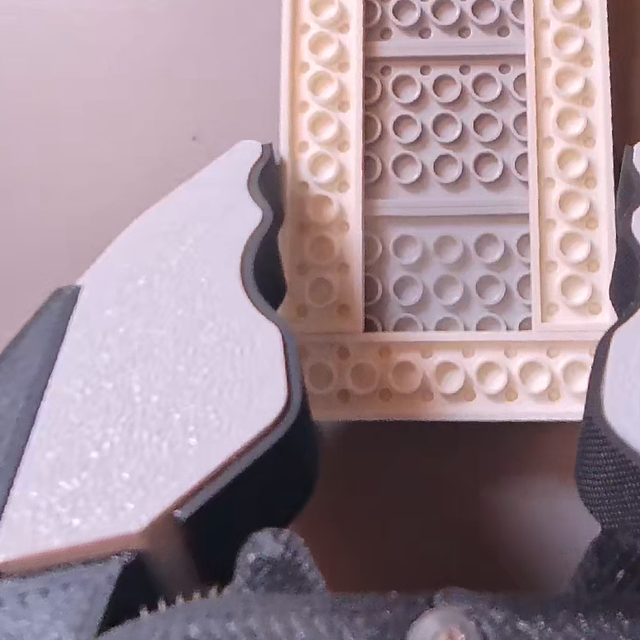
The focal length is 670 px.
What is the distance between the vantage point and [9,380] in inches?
3.40

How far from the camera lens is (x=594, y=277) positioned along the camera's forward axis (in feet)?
0.398

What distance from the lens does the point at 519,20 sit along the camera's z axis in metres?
0.123

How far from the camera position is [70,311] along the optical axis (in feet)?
0.309

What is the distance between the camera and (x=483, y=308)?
0.428 ft

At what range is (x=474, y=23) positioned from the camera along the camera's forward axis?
0.414 ft

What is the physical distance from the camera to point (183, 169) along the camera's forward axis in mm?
150

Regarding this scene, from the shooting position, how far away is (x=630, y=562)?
60 mm

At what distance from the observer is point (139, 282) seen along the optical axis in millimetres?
97
